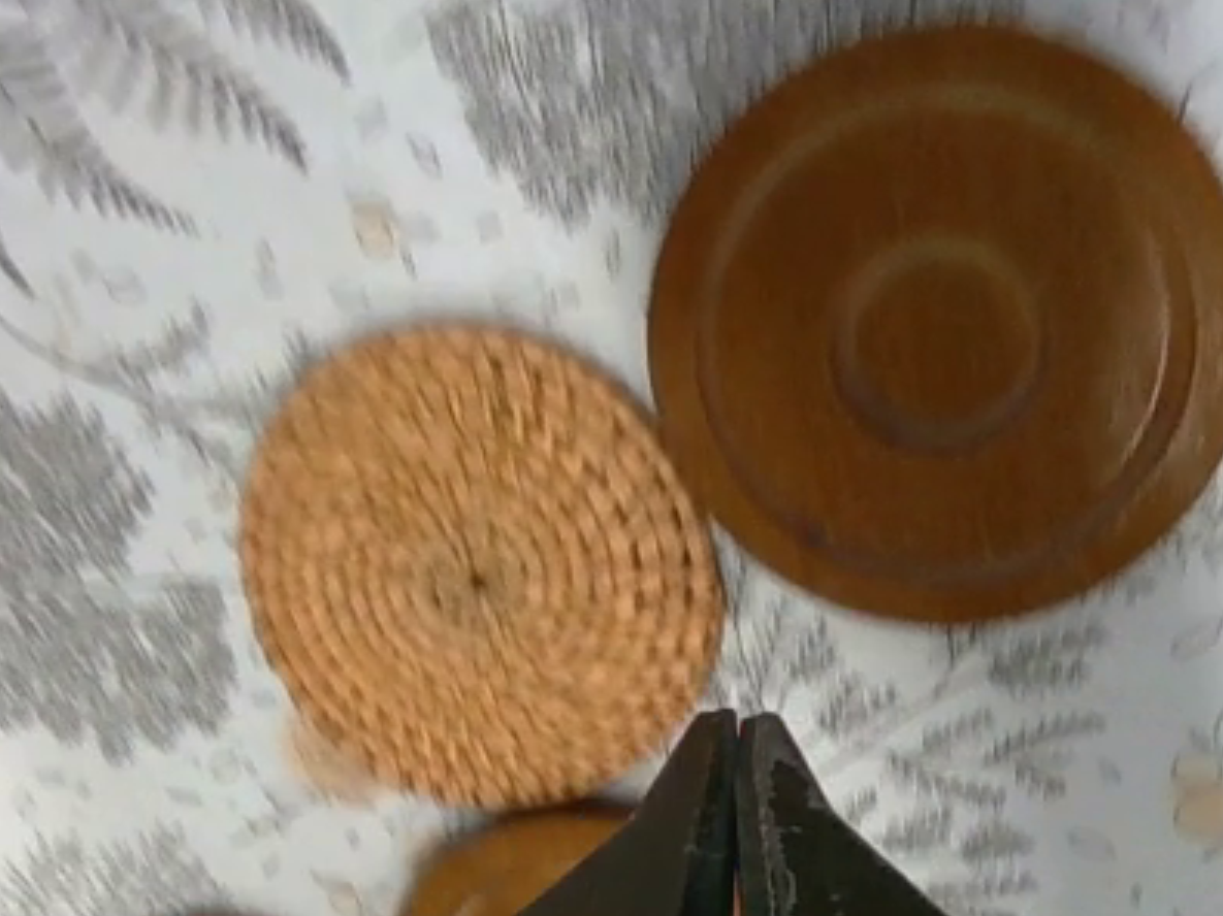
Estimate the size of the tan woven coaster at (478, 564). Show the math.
Actual size: about 10.8 cm
Edges: (353, 338), (591, 790)
Size in pixels = sqrt((591 - 353)^2 + (790 - 338)^2) = 511 px
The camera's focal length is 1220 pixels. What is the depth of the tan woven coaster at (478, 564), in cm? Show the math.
Depth = focal length * actual size / size in pixels = 1220 * 10.8 / 511 = 25.8 cm
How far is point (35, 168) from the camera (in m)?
0.249
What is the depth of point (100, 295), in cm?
25.5
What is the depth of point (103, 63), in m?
0.240
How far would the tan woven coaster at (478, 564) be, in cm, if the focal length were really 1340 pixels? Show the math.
Depth = focal length * actual size / size in pixels = 1340 * 10.8 / 511 = 28.3 cm
